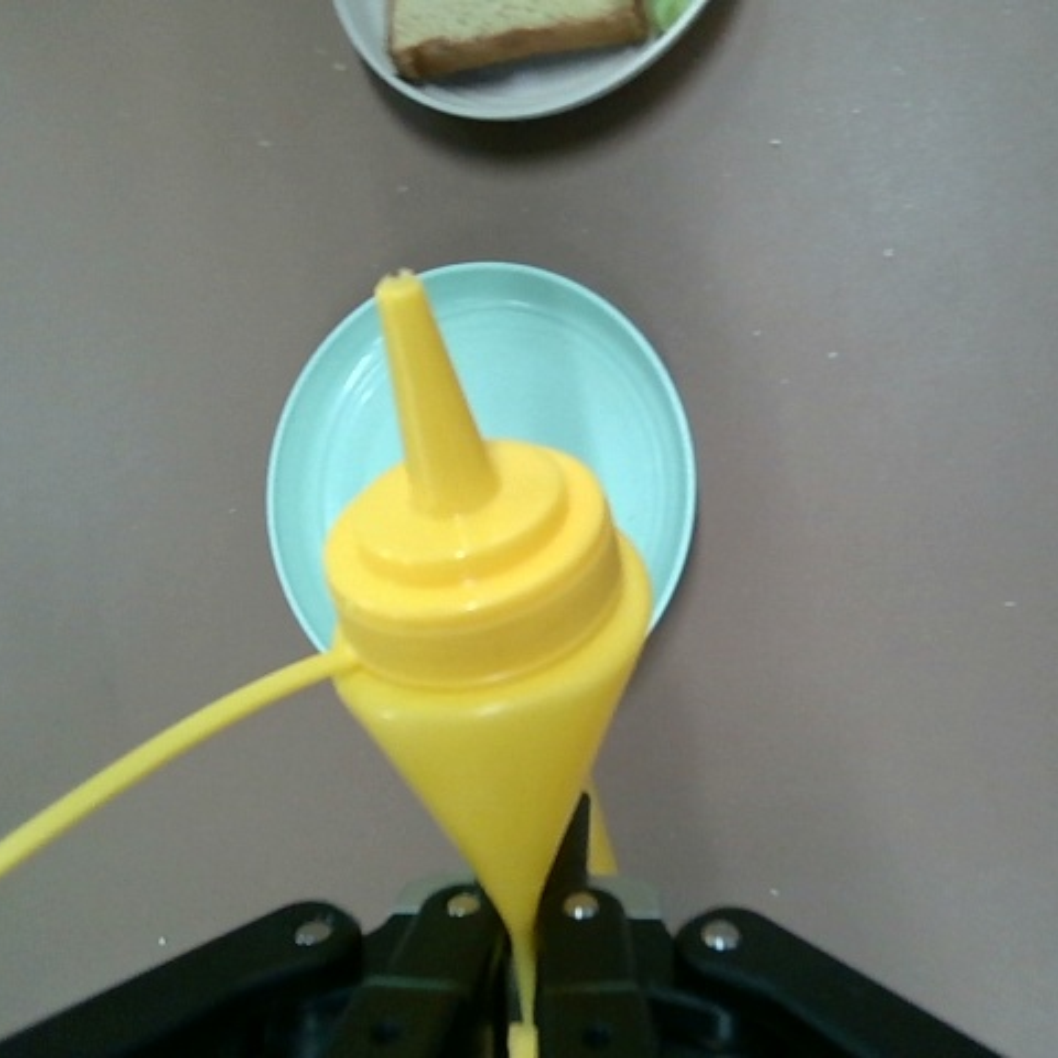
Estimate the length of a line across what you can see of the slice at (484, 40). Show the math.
Actual size ≈ 11.2 cm
Edge pixels: (391, 40), (640, 40)
Size in pixels = 640 − 391 = 249 px
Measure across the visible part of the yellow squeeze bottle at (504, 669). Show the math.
Actual size ≈ 3.7 cm
Edge pixels: (337, 636), (620, 693)
Size in pixels = √((620 − 337)² + (693 − 636)²) = 289 px
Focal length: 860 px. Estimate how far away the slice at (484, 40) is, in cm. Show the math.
Depth = focal length × actual size ÷ size in pixels = 860 × 11.2 ÷ 249 = 38.7 cm
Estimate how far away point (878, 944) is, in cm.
33.8
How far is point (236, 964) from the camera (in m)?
0.104
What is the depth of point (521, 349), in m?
0.379
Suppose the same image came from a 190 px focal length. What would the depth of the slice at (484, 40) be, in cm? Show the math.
Depth = focal length × actual size ÷ size in pixels = 190 × 11.2 ÷ 249 = 8.5 cm
